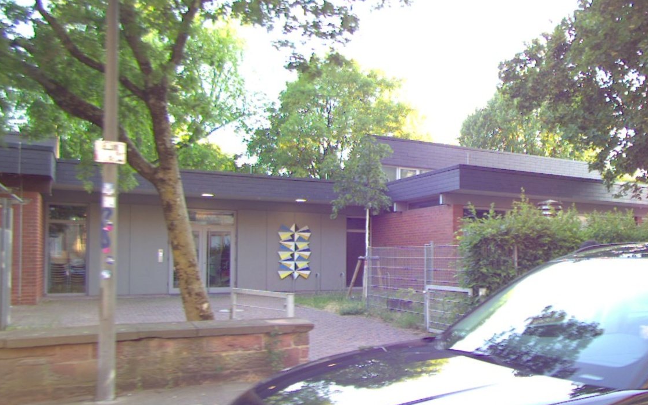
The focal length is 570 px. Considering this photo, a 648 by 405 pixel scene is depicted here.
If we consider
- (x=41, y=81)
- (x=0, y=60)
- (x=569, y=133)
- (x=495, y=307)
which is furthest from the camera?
(x=569, y=133)

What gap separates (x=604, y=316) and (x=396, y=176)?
52.8 feet

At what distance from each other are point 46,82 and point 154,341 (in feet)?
12.2

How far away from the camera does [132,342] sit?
6273 mm

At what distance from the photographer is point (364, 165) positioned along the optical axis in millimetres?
14962

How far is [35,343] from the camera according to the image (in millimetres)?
5988

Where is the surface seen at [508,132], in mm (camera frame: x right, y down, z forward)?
(23502, -8652, 71037)

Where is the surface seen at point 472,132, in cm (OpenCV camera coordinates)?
(1665, -762, 6274)

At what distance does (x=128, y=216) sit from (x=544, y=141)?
2133 inches

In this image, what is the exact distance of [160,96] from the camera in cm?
819

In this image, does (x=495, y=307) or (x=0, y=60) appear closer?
(x=495, y=307)

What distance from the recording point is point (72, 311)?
13.7 m

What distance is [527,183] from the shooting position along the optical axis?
55.2ft

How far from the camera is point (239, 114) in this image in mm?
45363

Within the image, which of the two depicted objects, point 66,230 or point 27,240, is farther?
point 66,230

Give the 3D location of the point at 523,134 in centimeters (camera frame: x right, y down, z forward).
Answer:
(2133, -712, 5938)

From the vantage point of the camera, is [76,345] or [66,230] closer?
[76,345]

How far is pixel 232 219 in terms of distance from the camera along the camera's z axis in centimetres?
2012

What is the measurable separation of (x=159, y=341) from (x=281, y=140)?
1206 inches

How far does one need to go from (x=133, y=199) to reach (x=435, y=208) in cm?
934

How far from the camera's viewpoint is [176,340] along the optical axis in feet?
21.1

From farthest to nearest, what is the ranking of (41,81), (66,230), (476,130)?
(476,130) → (66,230) → (41,81)

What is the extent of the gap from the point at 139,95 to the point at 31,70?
125 cm
